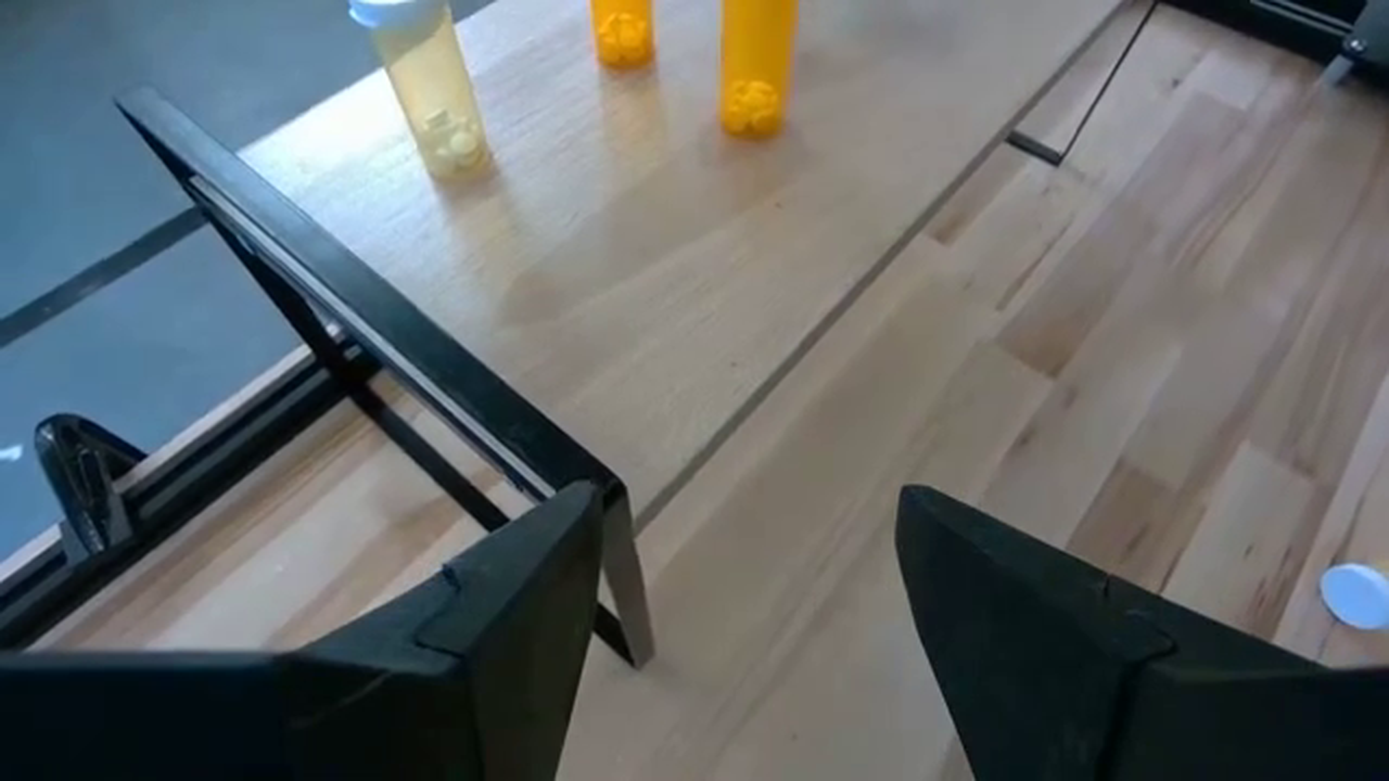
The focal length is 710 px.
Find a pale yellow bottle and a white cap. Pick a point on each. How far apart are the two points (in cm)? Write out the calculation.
Pale yellow bottle: pixel (437, 118), depth ≈ 21.5 cm
White cap: pixel (1353, 582), depth ≈ 30.5 cm
Difference across the image ≈ 40.4 cm
Depth difference = 30.5 - 21.5 = 9.0 cm
Straight-line distance = sqrt(difference across the image^2 + depth difference^2) = sqrt(40.4^2 + 9.0^2) = 41.4 cm
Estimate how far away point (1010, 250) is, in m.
0.412
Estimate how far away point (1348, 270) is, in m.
0.405
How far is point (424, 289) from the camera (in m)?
0.208
